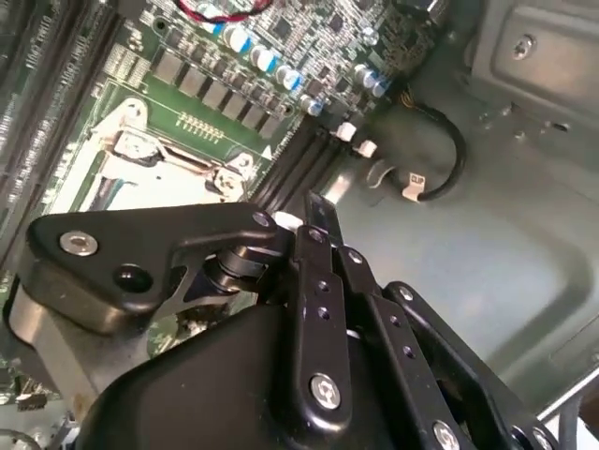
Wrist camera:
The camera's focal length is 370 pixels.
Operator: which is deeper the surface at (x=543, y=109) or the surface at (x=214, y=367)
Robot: The surface at (x=543, y=109)
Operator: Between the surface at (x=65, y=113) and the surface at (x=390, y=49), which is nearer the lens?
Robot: The surface at (x=65, y=113)
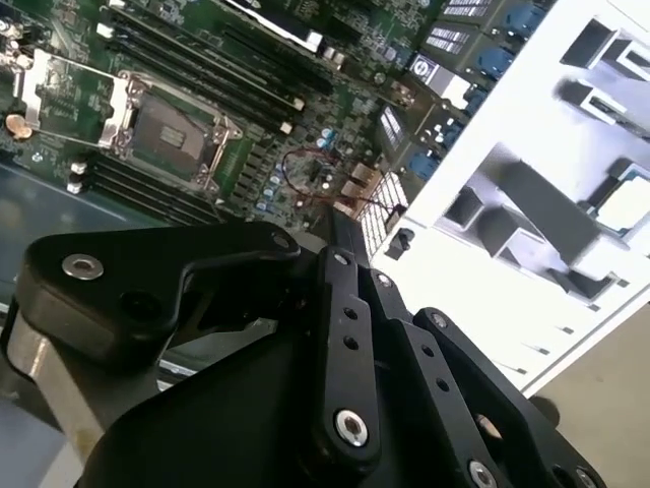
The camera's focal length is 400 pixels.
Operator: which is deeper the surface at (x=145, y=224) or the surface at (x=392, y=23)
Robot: The surface at (x=145, y=224)
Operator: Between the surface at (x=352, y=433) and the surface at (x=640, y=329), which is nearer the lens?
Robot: The surface at (x=352, y=433)
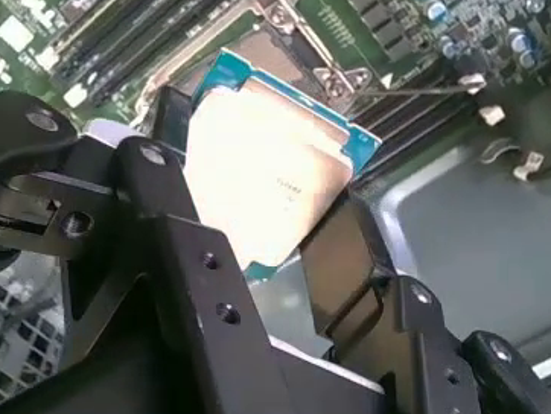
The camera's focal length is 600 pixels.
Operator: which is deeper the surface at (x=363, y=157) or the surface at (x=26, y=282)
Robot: The surface at (x=26, y=282)
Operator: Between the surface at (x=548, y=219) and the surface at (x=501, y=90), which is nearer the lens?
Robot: The surface at (x=548, y=219)
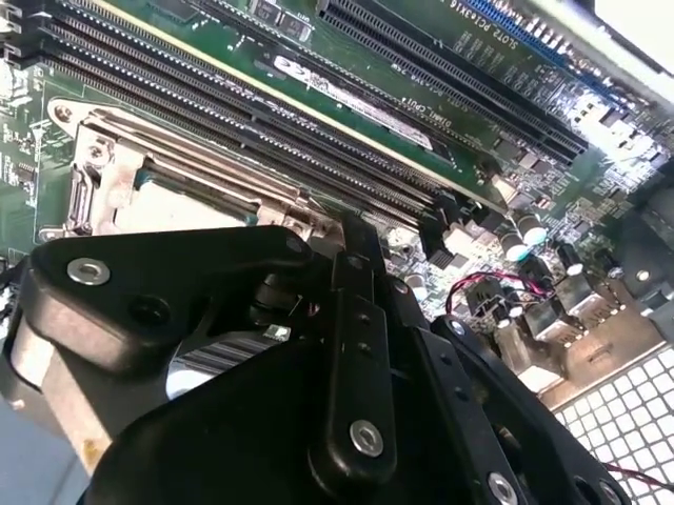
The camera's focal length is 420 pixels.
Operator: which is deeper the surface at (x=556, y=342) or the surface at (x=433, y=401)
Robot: The surface at (x=556, y=342)
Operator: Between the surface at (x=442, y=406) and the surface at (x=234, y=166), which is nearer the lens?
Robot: The surface at (x=442, y=406)
